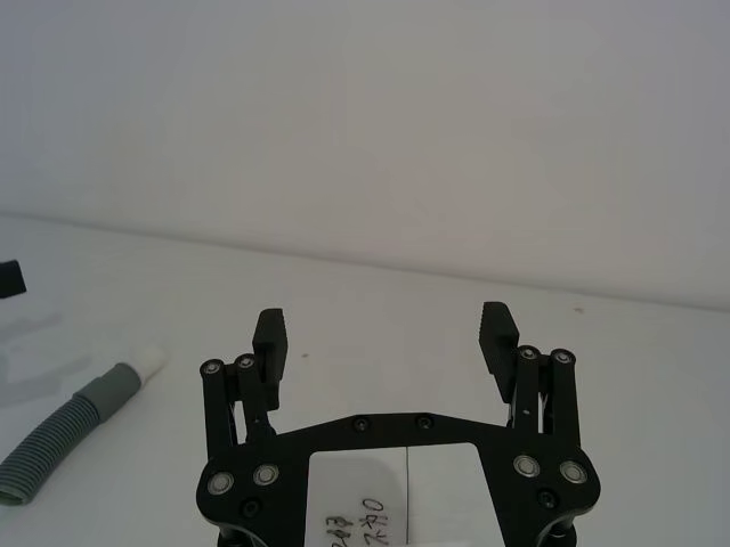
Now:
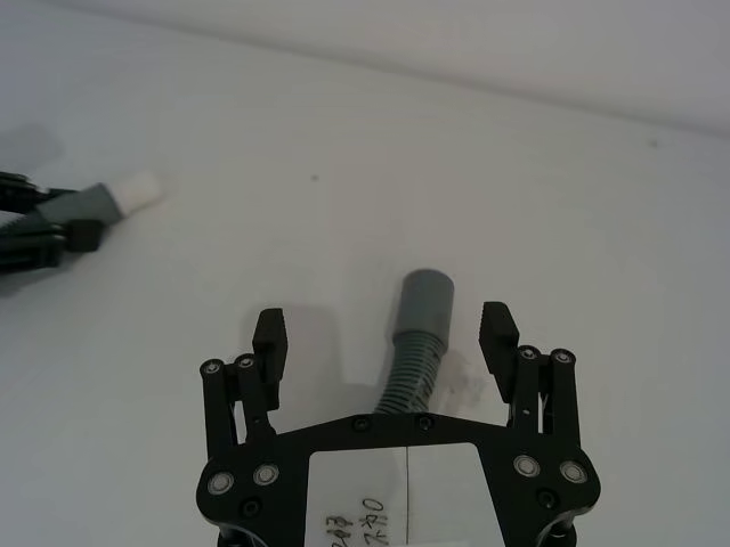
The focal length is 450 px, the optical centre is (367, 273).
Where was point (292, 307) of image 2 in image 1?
hidden
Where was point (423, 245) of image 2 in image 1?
[374, 393]
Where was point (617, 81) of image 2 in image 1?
[516, 243]
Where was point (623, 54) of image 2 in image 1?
[514, 224]
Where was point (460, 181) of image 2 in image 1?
[401, 335]
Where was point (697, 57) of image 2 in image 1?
[568, 223]
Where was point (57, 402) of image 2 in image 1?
out of view
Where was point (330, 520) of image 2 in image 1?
on the gripper
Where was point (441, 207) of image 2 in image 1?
[387, 359]
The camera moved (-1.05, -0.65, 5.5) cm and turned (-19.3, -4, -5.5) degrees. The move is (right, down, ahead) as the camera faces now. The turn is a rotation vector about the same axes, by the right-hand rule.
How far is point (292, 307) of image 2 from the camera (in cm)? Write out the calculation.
Match in image 1: hidden, so can't triangulate
Estimated depth ≈ 25.5 cm
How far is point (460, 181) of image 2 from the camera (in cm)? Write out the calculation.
Match in image 1: (401, 335)
Lens distortion: small
Corrected for the turn = (401, 335) rotated by (19.3, 4, 5.5) degrees = (435, 187)
Shift in x = 435 - 460 = -25 px
Pixels from centre = 435 - 367 = 68 px
Depth = (focal length * move right - pixels from centre * move ahead) / shift = (450 * (-1.05) - 68 * 5.5) / (-25) = (-472.5 - 374) / (-25) = -846.5 / (-25) = 33.9 cm
